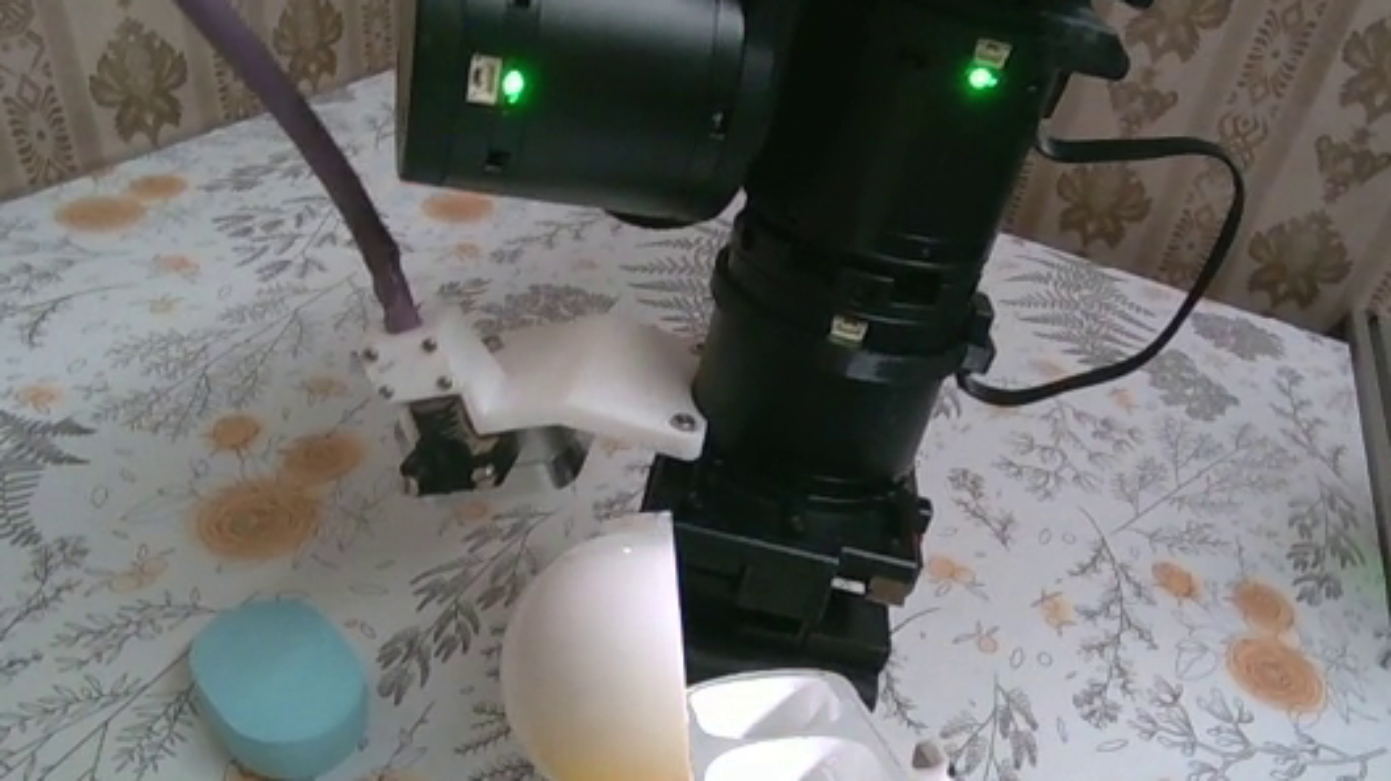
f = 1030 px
Comparing the real sizes of the teal pebble-shaped case at pixel (280,687) and the round lid, the larger is the teal pebble-shaped case.
As the camera sees it, getting the round lid at pixel (590,663) to the teal pebble-shaped case at pixel (280,687) takes a move of 5.3 inches to the left, 2.0 inches down and 8.9 inches forward.
